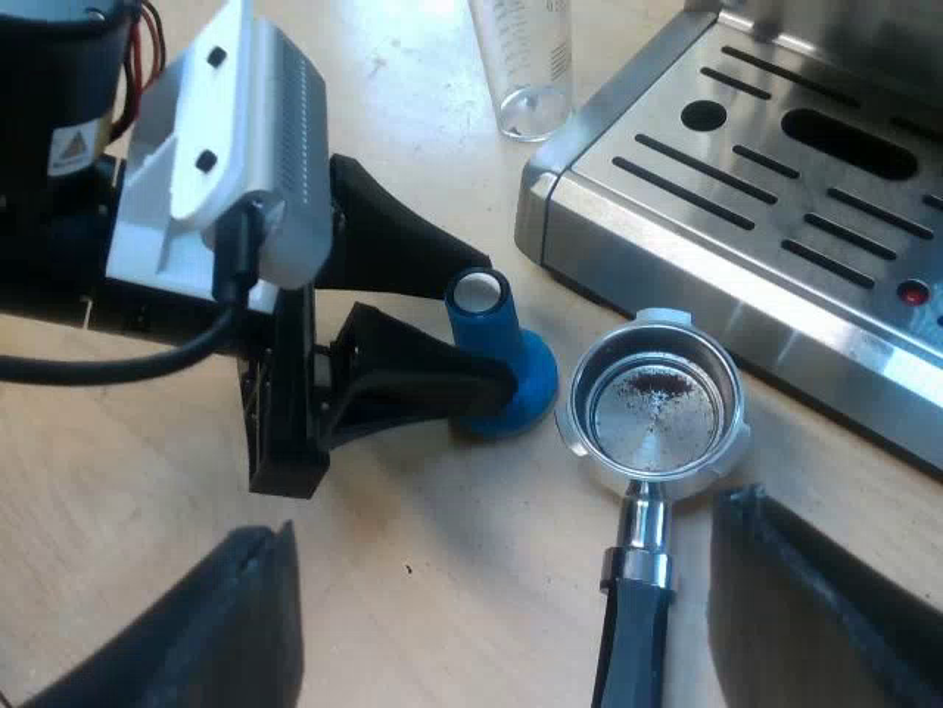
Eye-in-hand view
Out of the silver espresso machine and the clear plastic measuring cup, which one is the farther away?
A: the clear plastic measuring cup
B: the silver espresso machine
A: the clear plastic measuring cup

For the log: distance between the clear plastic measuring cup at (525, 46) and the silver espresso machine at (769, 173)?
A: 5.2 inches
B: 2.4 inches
A: 5.2 inches

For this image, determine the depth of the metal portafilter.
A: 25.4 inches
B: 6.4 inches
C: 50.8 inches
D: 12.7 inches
D: 12.7 inches

